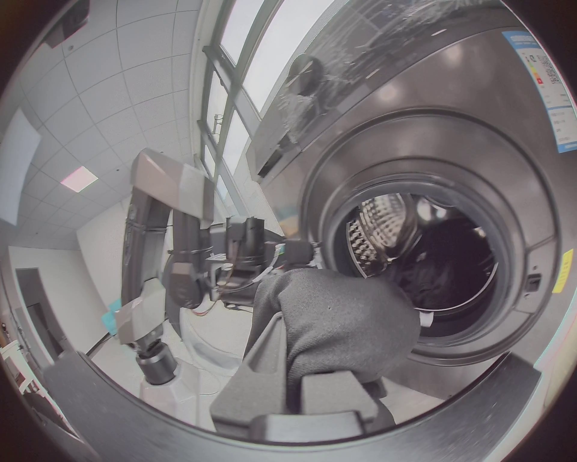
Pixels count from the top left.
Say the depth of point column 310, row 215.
~31.1 centimetres.
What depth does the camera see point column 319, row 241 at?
~33.3 centimetres.
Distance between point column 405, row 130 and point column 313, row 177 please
~15.5 centimetres.
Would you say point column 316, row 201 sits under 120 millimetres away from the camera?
No.
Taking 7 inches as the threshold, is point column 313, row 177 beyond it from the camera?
Yes.
